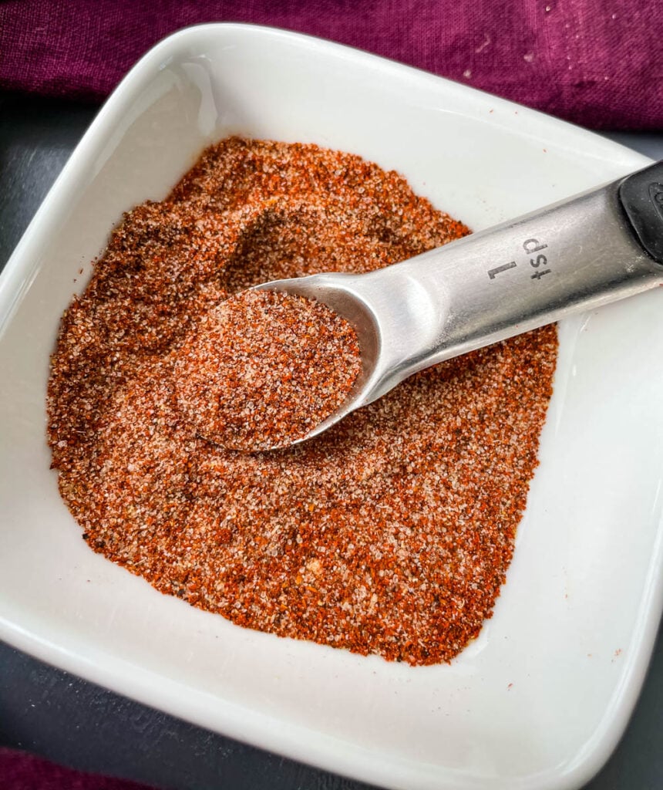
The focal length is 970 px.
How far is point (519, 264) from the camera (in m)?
0.160
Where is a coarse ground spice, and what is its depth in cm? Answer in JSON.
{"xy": [324, 497], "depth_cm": 16.2}
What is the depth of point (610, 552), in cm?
15.8
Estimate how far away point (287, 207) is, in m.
0.170
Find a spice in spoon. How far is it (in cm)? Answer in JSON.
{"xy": [265, 369], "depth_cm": 16.1}
